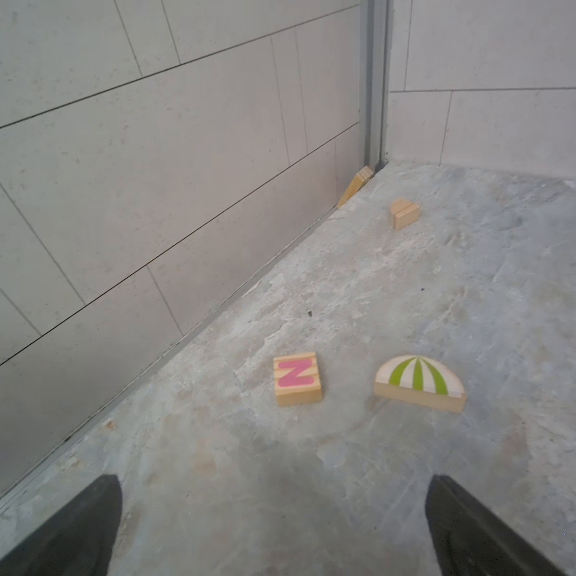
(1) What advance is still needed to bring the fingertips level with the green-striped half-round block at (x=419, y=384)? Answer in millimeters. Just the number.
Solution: 91
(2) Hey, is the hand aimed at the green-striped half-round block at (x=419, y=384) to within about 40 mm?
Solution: No
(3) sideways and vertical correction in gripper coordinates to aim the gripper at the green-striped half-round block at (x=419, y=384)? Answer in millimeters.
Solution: right 90; down 38
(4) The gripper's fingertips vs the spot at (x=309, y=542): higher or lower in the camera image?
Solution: Higher
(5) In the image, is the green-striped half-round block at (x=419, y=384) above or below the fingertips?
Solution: Above
